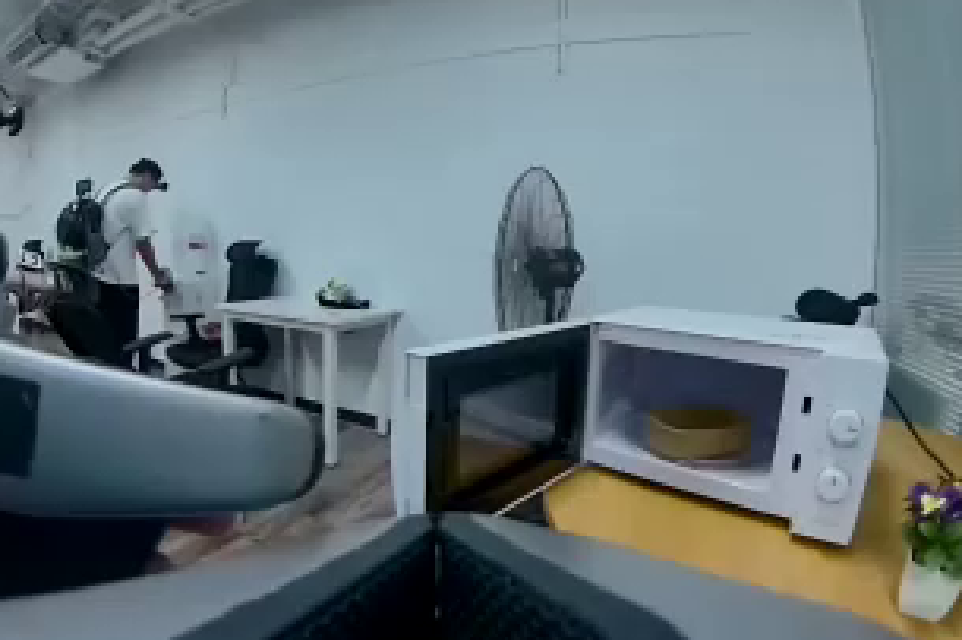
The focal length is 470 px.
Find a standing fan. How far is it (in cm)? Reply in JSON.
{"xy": [534, 238], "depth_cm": 184.0}
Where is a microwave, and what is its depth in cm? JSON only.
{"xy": [809, 411], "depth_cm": 50.7}
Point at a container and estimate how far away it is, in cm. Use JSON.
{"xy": [701, 433], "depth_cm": 63.5}
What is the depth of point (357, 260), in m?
2.706
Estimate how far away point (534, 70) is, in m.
2.263
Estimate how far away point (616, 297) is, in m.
2.099
